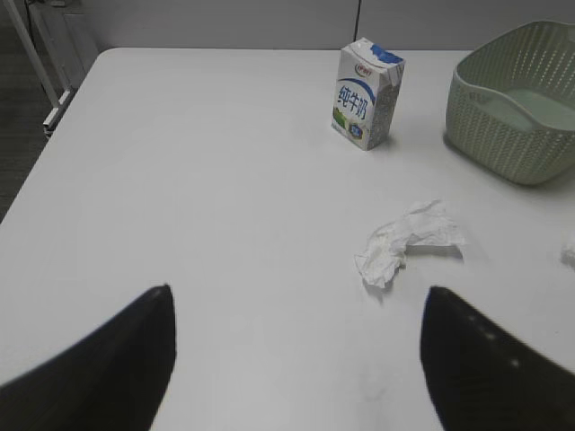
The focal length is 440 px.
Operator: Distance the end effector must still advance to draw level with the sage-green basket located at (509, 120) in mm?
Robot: About 345 millimeters, forward only.
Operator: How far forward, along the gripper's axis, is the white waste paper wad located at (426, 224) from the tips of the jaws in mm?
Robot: 296 millimeters ahead.
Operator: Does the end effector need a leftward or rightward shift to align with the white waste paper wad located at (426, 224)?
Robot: My answer: right.
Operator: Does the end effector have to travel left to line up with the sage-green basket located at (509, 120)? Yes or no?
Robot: no
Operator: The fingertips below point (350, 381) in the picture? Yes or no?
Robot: No.
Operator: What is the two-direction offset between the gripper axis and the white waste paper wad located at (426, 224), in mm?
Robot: Move 129 millimeters right and 99 millimeters down.
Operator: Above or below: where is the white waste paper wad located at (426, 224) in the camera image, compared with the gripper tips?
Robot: In the camera image, the white waste paper wad located at (426, 224) is above the gripper tips.
